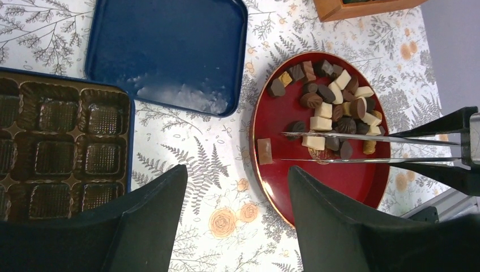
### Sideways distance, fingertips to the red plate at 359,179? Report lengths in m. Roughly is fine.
Right 0.22 m

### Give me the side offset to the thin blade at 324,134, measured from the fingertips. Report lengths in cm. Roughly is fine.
Right 13 cm

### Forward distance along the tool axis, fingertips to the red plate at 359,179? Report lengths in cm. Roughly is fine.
~15 cm

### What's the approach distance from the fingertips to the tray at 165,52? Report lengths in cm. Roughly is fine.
~20 cm

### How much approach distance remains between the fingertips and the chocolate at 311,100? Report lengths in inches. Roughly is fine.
~8 in

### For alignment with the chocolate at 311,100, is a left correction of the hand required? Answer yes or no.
No

